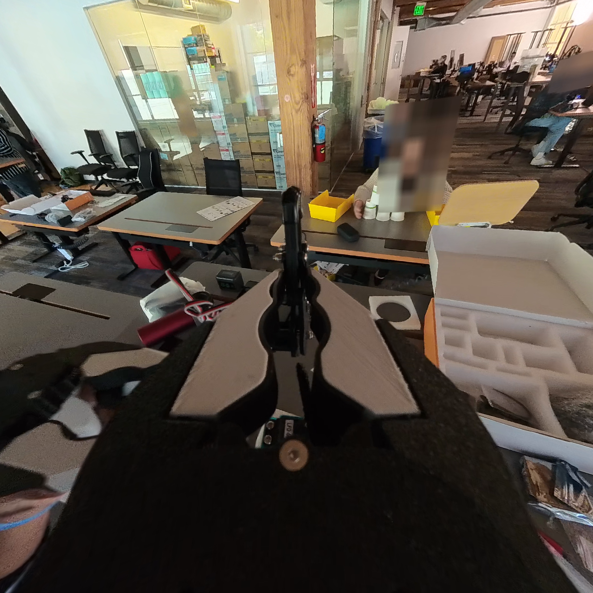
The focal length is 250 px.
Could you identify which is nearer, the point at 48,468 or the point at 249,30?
the point at 48,468

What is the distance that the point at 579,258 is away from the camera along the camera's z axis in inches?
24.64

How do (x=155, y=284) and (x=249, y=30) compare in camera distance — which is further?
(x=249, y=30)

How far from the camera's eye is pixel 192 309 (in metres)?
0.474

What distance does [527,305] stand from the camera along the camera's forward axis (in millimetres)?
590

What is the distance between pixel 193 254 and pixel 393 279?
2.338 metres

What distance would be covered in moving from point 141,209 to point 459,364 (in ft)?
8.655

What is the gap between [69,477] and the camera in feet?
0.439

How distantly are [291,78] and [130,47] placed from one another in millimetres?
3422

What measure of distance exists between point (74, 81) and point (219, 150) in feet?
8.714

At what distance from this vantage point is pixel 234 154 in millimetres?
4273

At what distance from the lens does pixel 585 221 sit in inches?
104.12

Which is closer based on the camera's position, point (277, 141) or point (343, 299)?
point (343, 299)

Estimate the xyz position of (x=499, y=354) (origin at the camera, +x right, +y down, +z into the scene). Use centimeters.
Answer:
(41.8, 11.9, 51.3)

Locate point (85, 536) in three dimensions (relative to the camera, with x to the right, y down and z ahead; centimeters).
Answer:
(-3.5, 4.0, 4.2)

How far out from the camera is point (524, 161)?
4.503 meters

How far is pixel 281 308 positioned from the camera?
0.487 ft

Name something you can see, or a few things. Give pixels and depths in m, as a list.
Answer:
- red cylinder [166,327]: 0.672 m
